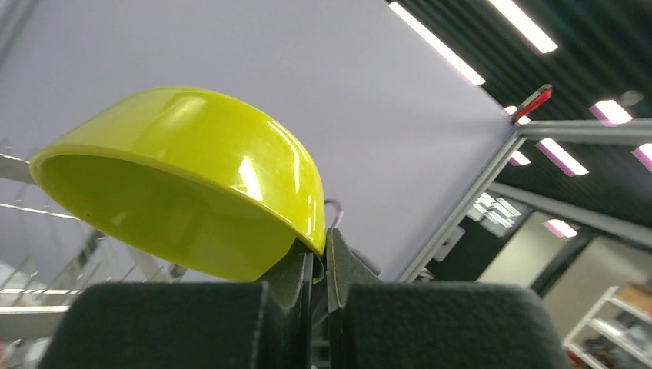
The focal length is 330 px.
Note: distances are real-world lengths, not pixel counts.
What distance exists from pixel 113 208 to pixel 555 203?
14.912 ft

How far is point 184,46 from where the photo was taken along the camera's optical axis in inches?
27.38

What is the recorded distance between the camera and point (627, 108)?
7.033 feet

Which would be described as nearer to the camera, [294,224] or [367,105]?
[294,224]

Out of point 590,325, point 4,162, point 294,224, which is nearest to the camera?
point 294,224

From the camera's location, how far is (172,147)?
9.1 centimetres

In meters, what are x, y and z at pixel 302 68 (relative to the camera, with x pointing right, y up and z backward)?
(-0.055, 0.265, -0.727)

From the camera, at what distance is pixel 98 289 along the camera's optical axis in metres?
0.04

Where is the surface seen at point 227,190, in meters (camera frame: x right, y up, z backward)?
(-0.028, -0.001, -0.091)

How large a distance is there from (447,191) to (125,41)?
2.642 feet

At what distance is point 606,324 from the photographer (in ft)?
9.81

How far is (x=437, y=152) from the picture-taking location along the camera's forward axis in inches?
31.66

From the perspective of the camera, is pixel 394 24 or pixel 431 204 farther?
pixel 431 204

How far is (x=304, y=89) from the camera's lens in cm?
73.8

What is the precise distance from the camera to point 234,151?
0.10 m

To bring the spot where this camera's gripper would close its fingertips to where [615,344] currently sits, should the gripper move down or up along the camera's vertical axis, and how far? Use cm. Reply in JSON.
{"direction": "down", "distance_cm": 135.0}

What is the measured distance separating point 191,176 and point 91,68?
2.626 feet

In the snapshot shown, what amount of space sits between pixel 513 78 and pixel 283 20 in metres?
2.39

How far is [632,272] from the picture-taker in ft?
10.13

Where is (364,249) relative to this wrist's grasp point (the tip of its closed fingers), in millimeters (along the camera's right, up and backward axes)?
(95, -138, -695)

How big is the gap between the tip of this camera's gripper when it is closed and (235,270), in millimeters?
62

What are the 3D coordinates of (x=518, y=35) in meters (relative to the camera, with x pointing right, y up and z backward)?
(1.307, 1.043, -2.238)

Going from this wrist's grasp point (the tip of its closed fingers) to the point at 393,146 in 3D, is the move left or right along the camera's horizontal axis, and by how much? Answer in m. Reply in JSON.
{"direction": "right", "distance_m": 0.159}

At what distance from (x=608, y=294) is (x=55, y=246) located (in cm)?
412.9

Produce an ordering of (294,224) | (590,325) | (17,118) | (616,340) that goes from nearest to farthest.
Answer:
1. (294,224)
2. (17,118)
3. (616,340)
4. (590,325)

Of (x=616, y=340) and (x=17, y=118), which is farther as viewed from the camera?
(x=616, y=340)

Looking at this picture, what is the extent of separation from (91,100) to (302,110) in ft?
1.50
